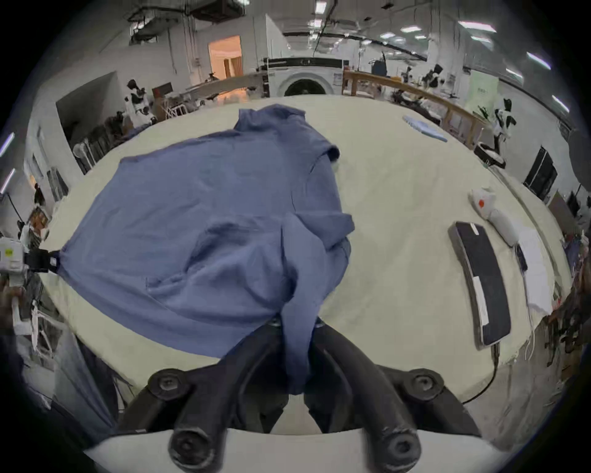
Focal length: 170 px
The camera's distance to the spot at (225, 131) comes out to 361 millimetres.
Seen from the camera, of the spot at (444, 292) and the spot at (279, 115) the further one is the spot at (279, 115).
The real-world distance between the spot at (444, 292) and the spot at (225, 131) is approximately 511 millimetres.
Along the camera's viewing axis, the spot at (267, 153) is 301 millimetres out.
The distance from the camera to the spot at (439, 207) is 205 millimetres.
